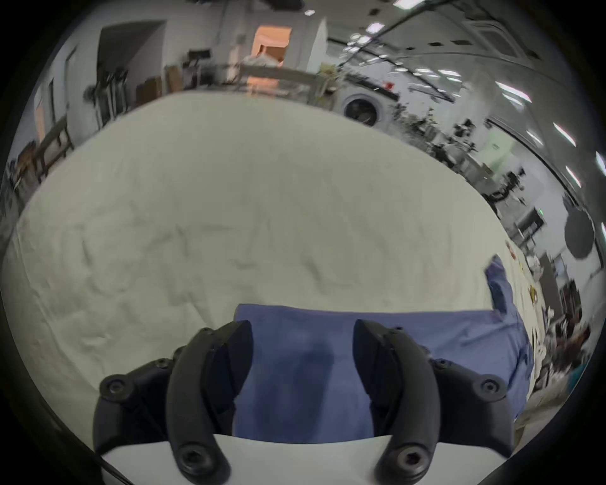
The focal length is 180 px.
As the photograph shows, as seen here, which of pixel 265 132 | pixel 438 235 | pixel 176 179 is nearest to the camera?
pixel 176 179

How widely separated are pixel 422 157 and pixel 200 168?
823mm

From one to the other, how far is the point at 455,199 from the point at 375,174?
1.240ft

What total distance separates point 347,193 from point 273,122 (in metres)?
0.299

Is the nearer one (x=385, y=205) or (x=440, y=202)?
(x=385, y=205)

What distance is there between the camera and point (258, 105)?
47.5 cm

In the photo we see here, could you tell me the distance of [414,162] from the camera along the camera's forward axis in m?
0.513

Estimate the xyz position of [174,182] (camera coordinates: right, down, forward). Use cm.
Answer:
(-17.4, -8.2, 19.2)

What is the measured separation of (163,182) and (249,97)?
647mm

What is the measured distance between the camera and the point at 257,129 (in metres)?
0.335

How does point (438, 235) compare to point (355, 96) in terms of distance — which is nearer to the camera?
point (438, 235)

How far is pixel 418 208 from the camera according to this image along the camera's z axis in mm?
304

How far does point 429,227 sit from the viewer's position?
0.901ft

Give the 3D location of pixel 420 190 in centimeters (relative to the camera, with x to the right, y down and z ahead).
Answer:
(28.2, -12.6, 36.3)

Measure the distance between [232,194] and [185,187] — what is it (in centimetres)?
6.7

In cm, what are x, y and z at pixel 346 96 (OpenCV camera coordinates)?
(40.9, -141.2, 131.2)

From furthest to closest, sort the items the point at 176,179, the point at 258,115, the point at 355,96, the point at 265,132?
the point at 355,96 → the point at 258,115 → the point at 265,132 → the point at 176,179

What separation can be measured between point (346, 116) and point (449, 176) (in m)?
1.367

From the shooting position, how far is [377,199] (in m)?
0.275

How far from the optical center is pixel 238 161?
0.801ft

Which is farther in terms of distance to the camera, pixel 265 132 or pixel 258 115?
pixel 258 115

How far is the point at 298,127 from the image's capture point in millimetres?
398

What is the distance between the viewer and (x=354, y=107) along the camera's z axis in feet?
4.720
